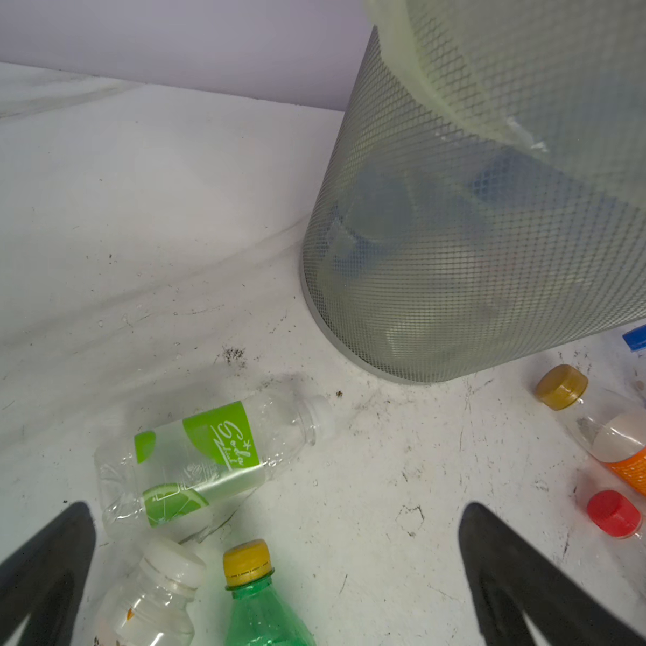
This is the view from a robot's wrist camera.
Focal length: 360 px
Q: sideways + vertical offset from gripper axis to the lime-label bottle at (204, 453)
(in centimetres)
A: Move 5 cm left and 9 cm down.
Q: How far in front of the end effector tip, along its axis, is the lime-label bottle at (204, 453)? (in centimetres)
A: About 11 cm along the axis.
